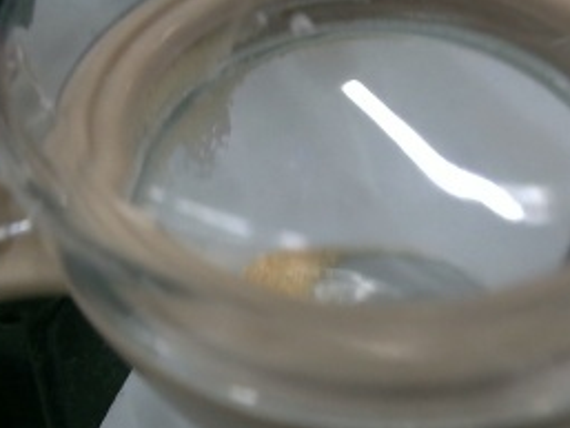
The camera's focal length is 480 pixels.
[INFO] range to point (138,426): 4.1 inches
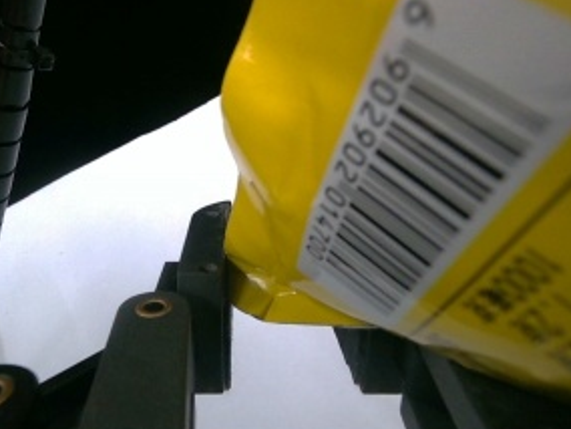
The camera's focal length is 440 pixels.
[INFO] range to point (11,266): 12.0 inches
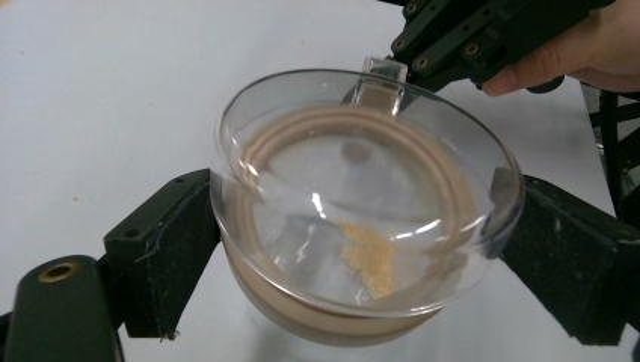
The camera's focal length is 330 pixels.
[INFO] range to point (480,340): 6.7 inches
